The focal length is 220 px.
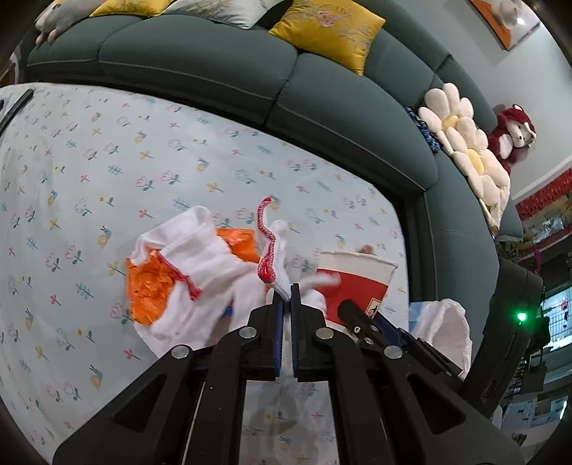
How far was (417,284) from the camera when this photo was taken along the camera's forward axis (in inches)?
27.43

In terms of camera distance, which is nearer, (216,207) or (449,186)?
(216,207)

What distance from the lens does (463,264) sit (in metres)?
0.560

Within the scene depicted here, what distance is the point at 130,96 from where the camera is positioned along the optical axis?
0.738ft

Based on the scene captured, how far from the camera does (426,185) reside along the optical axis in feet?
2.468

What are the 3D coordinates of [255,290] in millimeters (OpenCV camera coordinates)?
(-25, 47, 173)

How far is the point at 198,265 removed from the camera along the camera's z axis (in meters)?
0.146

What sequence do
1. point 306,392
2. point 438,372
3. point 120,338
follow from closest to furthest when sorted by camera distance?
point 438,372 → point 120,338 → point 306,392

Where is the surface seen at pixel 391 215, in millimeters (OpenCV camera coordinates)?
(185, -29, 356)

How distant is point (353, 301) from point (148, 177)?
242 mm

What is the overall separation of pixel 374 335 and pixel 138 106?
38.5 cm

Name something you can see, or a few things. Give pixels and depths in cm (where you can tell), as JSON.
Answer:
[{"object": "white glove", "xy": [221, 282], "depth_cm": 15.8}, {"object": "wall", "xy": [446, 28]}]

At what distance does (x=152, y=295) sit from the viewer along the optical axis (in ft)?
0.492

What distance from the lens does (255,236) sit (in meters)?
0.210

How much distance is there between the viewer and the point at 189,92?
530 mm

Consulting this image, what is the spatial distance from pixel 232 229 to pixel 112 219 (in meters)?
0.128

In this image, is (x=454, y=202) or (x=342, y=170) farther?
(x=454, y=202)

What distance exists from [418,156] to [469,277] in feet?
1.585
